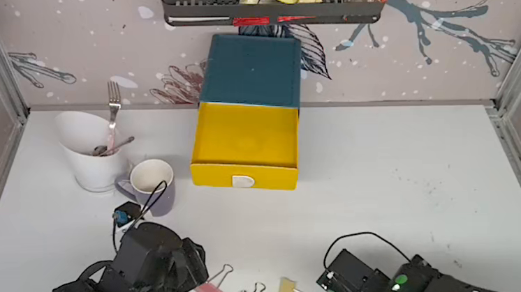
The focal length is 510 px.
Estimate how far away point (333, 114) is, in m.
1.229
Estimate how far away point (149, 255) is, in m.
0.570
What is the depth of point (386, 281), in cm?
67.9
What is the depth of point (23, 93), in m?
1.246
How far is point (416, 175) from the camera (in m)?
1.103
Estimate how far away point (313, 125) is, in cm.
119.6
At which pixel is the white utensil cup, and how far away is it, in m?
(84, 137), 1.053 m
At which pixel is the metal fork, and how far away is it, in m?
(114, 91), 1.040 m
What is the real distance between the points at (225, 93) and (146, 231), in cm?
40.2
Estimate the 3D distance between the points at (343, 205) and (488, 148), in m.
0.384
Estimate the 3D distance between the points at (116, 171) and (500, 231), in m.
0.775
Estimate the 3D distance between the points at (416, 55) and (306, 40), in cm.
26.6
